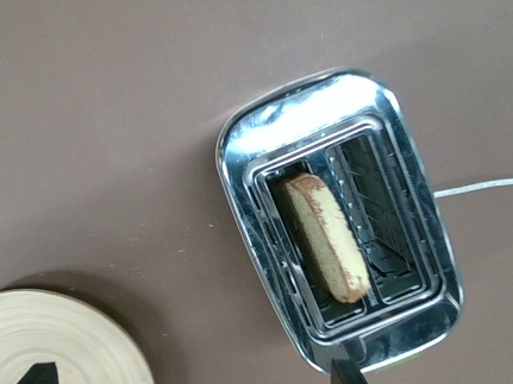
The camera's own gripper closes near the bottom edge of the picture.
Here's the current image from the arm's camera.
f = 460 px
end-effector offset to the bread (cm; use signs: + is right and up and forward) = [+9, +1, +20]
